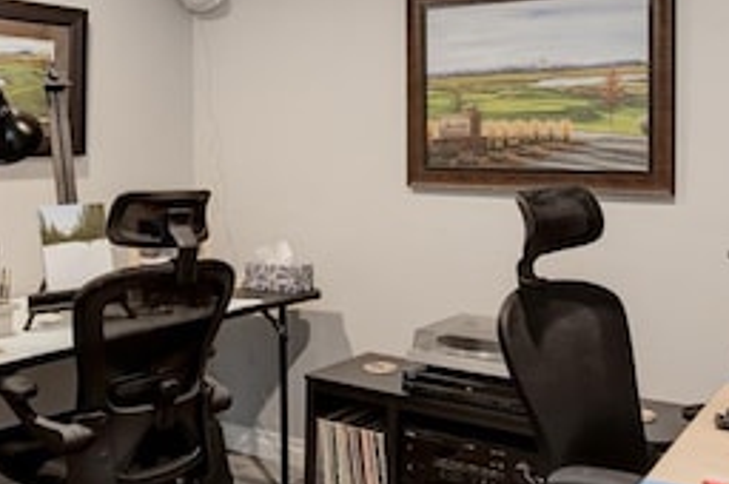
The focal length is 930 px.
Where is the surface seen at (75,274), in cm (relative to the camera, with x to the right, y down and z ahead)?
(-98, 11, 310)

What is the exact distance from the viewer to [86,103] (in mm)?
3548

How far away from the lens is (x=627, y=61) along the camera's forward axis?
3169 millimetres

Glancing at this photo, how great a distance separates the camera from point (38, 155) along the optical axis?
3321mm

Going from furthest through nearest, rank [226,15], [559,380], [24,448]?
1. [226,15]
2. [24,448]
3. [559,380]

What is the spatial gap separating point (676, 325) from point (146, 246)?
1.76m

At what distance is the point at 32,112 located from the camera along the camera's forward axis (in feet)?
10.7

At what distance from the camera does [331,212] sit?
3805 millimetres

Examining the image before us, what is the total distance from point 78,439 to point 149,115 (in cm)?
185

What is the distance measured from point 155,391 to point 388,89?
1.64m

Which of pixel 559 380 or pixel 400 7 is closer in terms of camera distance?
pixel 559 380

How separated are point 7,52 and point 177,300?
1.32 m

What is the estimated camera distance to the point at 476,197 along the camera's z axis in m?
3.49

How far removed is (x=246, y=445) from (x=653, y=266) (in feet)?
6.20

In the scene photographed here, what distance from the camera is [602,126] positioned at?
10.6ft

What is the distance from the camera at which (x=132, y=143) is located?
378 centimetres

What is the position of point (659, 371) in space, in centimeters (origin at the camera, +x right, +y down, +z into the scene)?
(97, 42, 324)

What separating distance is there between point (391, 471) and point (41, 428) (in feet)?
4.15

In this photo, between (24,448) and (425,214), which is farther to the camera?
(425,214)

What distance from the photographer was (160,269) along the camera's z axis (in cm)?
239

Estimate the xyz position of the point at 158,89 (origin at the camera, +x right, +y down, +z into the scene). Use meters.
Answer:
(-0.89, -0.66, 3.90)

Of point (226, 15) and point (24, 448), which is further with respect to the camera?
point (226, 15)

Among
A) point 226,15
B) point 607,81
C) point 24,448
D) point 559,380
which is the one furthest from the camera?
point 226,15
